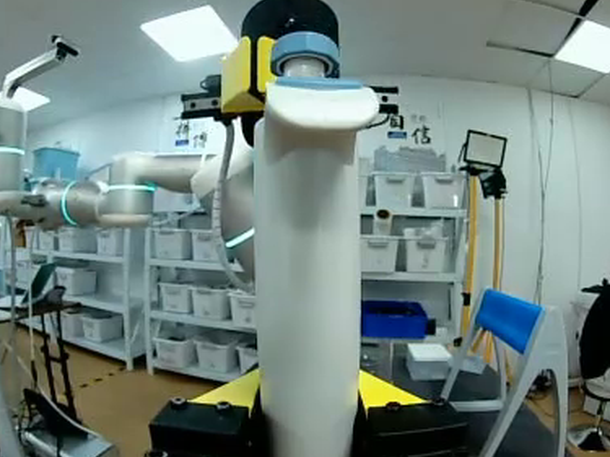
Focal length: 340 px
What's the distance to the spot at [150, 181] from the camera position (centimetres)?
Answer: 79.6 centimetres.
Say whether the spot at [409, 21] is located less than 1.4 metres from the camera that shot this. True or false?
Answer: False.
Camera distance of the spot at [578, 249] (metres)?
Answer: 2.310 metres.
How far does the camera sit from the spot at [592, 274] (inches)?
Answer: 88.7 inches.
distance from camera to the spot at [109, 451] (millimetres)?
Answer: 910 millimetres.
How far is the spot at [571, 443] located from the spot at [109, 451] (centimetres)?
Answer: 238.8 centimetres.
